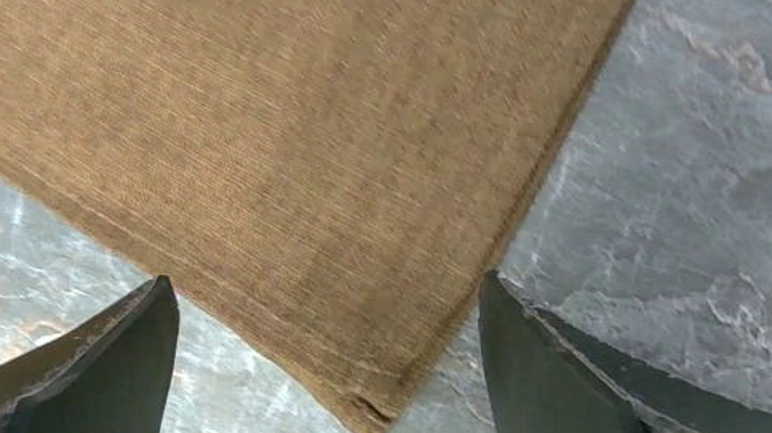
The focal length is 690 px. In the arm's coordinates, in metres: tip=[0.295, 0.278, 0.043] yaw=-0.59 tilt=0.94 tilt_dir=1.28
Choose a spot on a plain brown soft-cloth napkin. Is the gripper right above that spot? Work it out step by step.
Plain brown soft-cloth napkin: at (250, 29)
Spot straight below the gripper: (375, 278)
Error right in the image ≈ -0.035 m
Error up in the image ≈ 0.068 m
Image right, in the arm's axes = (cos(yaw), sin(yaw)) = (cos(-0.59), sin(-0.59)) = (0.831, -0.556)
Image up, in the arm's axes = (-sin(yaw), cos(yaw)) = (0.556, 0.831)
Move = error right · image right + error up · image up = -0.035 · (0.831, -0.556) + 0.068 · (0.556, 0.831) = (0.009, 0.076) m
Goal = tip + move = (0.295, 0.278) + (0.009, 0.076) = (0.304, 0.354) m
Distance to move = √(0.009² + 0.076²) = 0.077 m
Lined up (within 0.02 m)? 0.077 ≥ 0.02, so no
